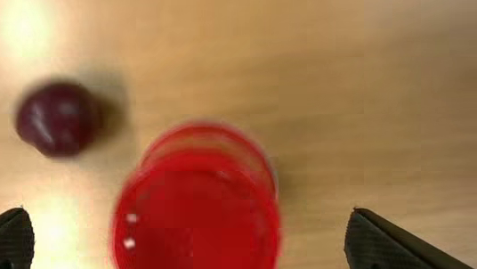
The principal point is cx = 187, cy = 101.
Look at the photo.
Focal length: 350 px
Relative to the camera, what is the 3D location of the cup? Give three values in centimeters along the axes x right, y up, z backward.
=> (0.4, -4.4, -11.8)
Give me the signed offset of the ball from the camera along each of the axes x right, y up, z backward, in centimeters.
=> (-7.8, -1.0, -20.6)
